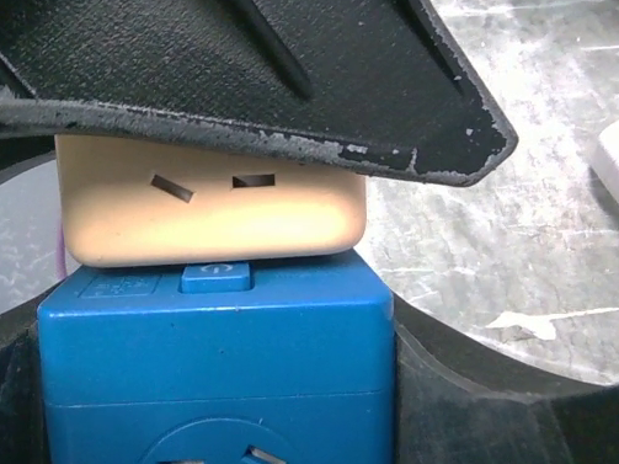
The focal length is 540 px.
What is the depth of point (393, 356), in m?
0.087
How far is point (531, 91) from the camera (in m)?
0.308
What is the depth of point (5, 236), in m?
0.493
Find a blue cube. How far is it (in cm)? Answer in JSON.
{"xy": [217, 362], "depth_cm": 8.3}
